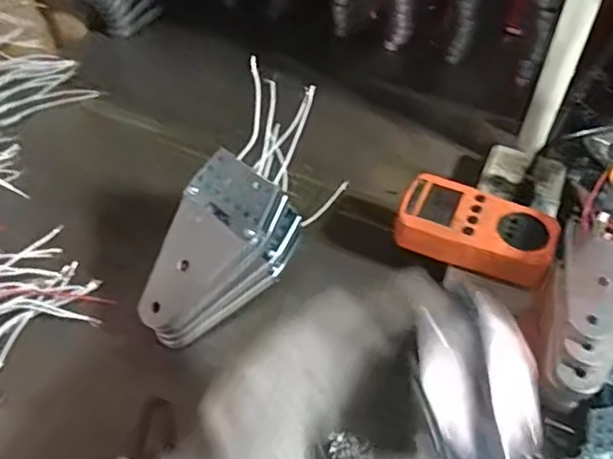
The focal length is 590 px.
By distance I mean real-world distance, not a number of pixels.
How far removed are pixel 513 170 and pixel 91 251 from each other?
40.4 centimetres

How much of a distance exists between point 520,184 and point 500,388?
1.137 feet

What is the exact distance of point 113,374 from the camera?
456 mm

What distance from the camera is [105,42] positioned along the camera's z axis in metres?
0.757

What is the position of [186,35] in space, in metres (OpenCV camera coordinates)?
(-0.153, -0.251, 0.782)

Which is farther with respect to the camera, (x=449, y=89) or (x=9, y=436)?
(x=449, y=89)

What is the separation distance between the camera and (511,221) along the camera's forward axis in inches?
18.80

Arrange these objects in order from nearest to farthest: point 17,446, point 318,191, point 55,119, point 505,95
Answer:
point 17,446 < point 318,191 < point 55,119 < point 505,95

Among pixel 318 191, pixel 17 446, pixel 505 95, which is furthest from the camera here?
pixel 505 95

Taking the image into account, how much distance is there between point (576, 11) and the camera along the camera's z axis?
468 millimetres

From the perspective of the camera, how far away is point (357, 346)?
272 mm

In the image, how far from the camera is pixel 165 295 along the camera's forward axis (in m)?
0.444

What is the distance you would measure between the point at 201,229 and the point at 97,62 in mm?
418

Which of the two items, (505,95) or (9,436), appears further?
(505,95)

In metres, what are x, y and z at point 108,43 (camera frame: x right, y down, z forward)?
(-0.243, -0.230, 0.759)

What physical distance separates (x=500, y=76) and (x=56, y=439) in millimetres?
693

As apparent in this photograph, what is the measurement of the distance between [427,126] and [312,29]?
0.706 ft

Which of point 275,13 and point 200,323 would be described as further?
point 275,13

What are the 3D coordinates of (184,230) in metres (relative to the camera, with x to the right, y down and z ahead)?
(-0.089, 0.000, 0.448)

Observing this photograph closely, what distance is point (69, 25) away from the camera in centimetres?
81.2

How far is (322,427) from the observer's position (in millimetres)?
261

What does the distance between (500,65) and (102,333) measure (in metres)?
0.630

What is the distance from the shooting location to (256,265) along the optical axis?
46.5cm
